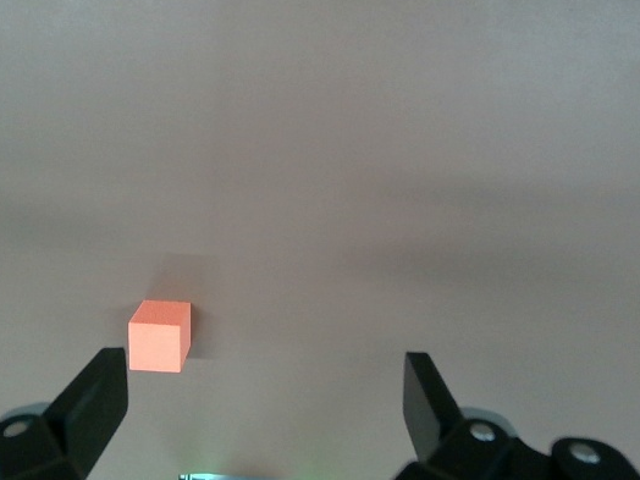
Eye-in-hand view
What's the depth to the orange block?
A) 16.6 centimetres
B) 54.5 centimetres
C) 30.1 centimetres
D) 9.2 centimetres
Answer:
B
Would the orange block go between two walls 3 centimetres apart?
A) No
B) Yes
Answer:
A
